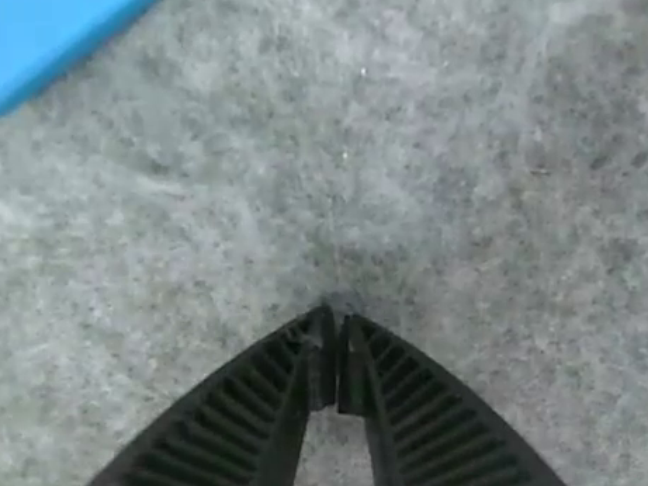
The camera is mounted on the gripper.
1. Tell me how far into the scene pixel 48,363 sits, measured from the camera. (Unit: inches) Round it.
5in
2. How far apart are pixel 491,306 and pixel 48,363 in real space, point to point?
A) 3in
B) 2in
A
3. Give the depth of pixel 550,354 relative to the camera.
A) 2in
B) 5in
B
